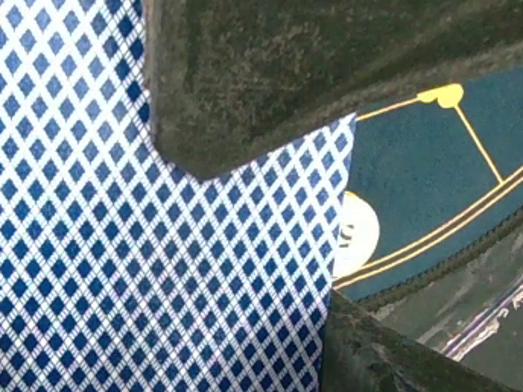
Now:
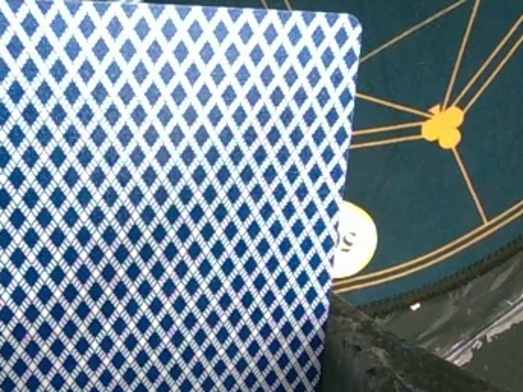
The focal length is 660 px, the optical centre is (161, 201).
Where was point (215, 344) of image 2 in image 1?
moved
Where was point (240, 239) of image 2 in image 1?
moved
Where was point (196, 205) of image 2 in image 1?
moved
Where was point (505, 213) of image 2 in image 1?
out of view
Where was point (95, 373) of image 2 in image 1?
moved
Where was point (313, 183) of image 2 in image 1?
moved
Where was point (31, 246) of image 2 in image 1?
moved
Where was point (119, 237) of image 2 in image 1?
moved
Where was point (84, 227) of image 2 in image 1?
moved
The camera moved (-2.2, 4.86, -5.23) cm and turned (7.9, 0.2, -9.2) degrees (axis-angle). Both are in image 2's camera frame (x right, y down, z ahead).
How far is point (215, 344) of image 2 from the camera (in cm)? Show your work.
Match in image 1: it moved, so can't triangulate
Depth by eye ~ 11.0 cm
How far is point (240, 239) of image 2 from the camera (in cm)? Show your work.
Match in image 1: it moved, so can't triangulate
Depth by eye ~ 10.6 cm
